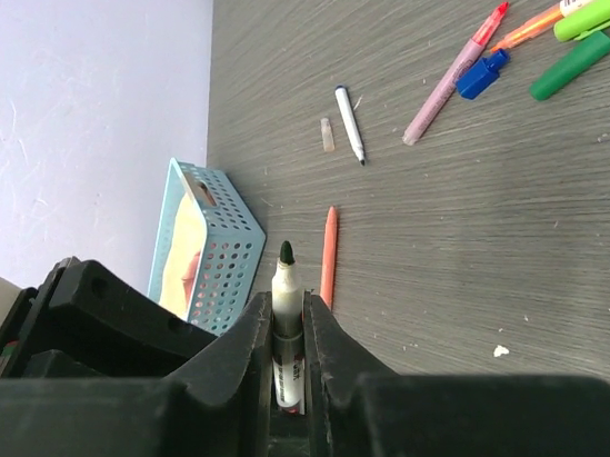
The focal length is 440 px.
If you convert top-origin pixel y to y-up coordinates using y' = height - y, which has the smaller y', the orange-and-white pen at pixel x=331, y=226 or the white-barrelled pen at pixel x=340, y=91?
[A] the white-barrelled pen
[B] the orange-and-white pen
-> B
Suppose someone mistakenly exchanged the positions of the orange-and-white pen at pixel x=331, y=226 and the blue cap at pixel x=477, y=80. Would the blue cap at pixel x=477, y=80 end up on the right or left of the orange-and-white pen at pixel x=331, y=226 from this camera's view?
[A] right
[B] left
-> B
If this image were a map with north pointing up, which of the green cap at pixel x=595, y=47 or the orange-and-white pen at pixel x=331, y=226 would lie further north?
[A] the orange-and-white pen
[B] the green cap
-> B
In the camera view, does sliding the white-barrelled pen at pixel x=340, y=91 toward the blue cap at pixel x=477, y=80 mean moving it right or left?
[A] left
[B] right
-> B
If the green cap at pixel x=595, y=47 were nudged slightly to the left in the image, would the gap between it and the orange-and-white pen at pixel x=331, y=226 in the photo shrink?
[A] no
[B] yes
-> B
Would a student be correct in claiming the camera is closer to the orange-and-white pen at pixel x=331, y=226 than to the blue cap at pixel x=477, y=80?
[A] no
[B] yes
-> A
